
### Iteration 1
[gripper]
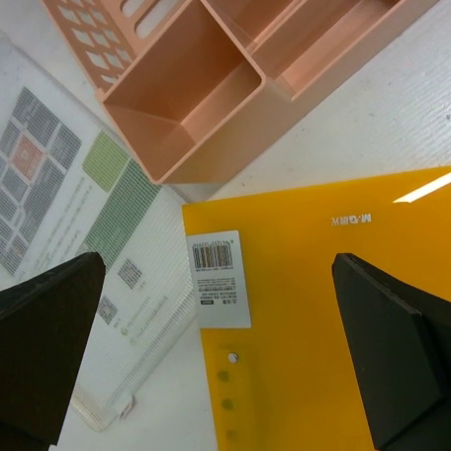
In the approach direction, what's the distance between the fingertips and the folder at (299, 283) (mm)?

That'd be 49 mm.


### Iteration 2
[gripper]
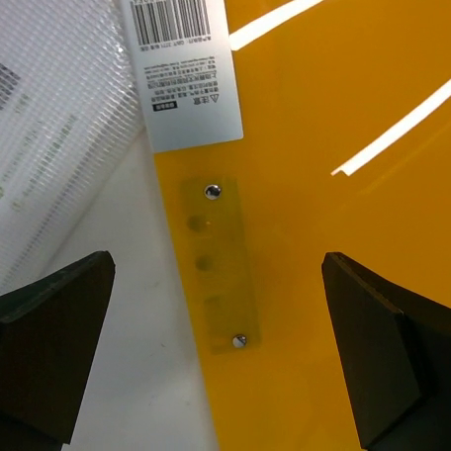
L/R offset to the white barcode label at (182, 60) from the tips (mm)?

It comes to 15 mm left.

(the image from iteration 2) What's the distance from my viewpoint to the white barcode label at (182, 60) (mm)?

162 mm from the camera.

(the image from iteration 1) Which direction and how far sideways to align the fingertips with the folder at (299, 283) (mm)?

Something like 51 mm right.

